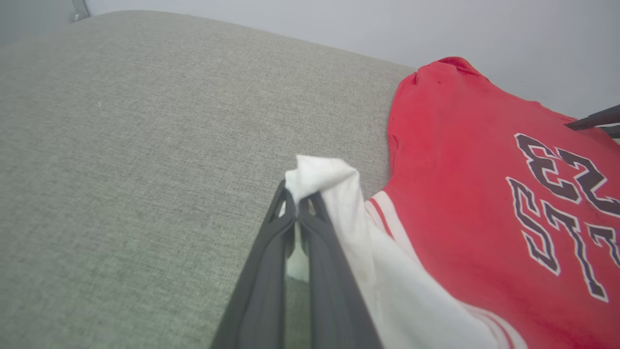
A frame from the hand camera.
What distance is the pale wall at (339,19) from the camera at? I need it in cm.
~47.4 cm.
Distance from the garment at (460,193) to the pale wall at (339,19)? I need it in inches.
~17.7 in.
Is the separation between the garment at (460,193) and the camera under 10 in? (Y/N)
Y.
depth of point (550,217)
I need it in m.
~0.162 m.
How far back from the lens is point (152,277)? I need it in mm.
~107 mm.
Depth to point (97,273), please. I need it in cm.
~10.4 cm.
